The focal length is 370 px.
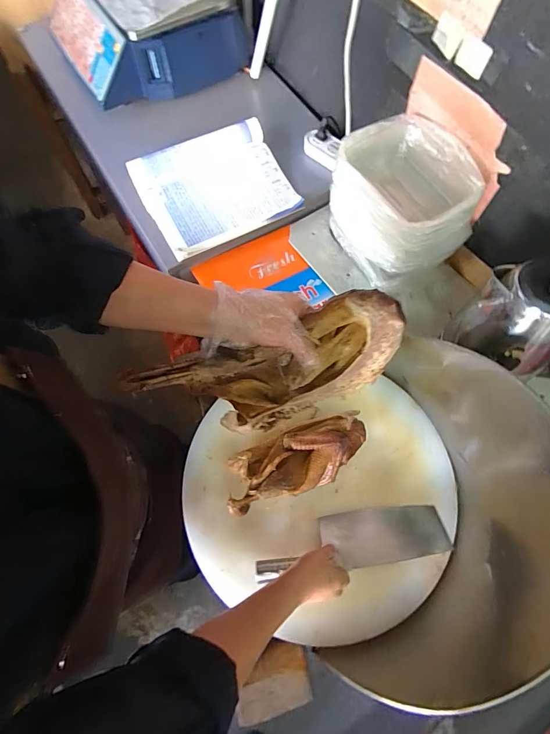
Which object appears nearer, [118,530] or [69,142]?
[118,530]

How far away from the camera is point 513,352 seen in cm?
51.7

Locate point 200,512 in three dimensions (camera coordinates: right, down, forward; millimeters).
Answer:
(-130, 255, 647)

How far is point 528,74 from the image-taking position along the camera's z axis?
19.92 inches

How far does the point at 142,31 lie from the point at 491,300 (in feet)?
2.773

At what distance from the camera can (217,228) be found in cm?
76.2

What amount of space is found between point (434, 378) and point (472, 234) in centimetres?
29.3

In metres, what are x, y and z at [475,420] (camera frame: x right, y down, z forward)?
(0.311, 0.082, 0.572)

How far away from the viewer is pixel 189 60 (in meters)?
0.825

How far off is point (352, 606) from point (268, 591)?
18.7cm

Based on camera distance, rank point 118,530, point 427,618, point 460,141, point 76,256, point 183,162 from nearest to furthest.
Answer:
point 118,530
point 76,256
point 427,618
point 460,141
point 183,162

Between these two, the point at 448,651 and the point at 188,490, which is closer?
the point at 448,651

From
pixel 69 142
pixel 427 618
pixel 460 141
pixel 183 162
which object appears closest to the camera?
pixel 427 618

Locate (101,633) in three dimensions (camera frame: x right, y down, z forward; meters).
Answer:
(-0.115, 0.177, 0.246)

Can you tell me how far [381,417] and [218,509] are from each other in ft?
1.119

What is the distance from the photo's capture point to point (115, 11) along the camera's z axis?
2.444 feet

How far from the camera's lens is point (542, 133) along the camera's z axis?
0.529 m

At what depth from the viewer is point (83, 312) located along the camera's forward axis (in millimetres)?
370

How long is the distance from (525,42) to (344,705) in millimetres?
1659

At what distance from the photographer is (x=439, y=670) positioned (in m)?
0.475

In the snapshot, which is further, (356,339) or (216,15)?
(216,15)

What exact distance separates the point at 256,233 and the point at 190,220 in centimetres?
13.8

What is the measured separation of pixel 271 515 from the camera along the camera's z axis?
0.646m
